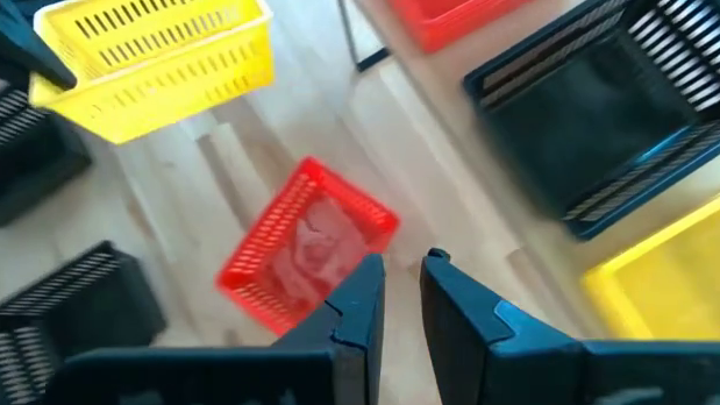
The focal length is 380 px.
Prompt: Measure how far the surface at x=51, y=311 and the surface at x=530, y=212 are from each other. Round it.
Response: roughly 49 centimetres

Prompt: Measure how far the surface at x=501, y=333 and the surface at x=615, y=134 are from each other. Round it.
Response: roughly 26 centimetres

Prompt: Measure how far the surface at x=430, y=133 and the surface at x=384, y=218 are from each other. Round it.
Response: roughly 12 centimetres

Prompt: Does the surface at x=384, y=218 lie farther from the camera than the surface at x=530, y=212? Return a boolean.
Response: true

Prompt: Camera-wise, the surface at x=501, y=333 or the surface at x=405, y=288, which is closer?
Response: the surface at x=501, y=333

